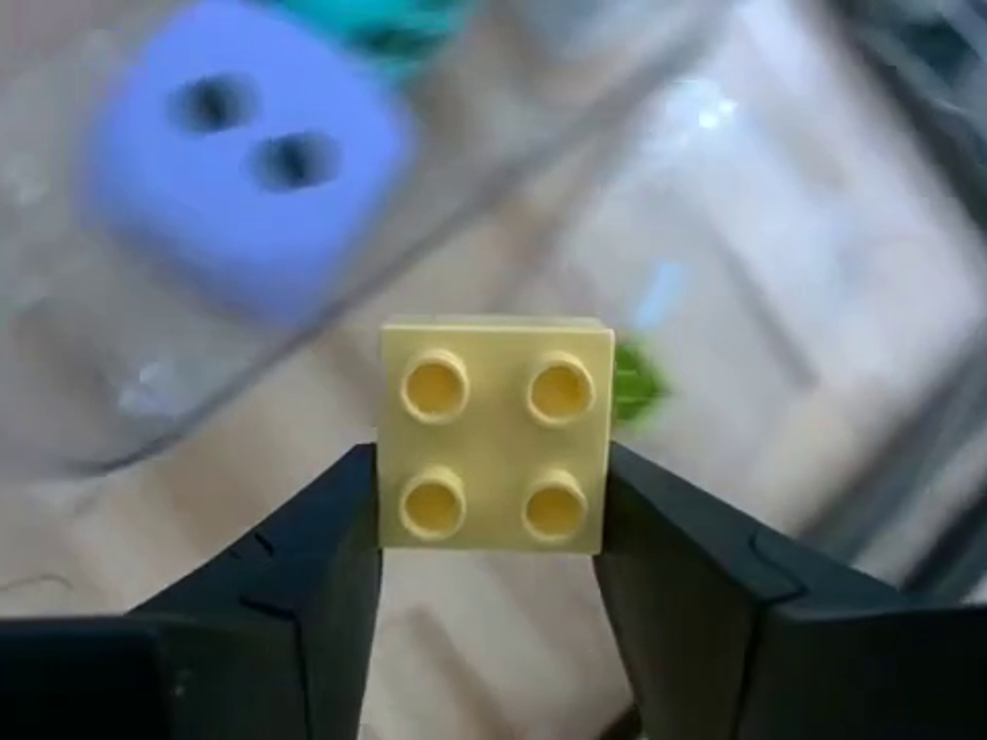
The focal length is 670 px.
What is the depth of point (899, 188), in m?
0.357
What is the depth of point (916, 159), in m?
0.362
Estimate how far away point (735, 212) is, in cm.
32.9
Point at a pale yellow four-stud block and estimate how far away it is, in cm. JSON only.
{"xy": [496, 434], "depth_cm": 8.9}
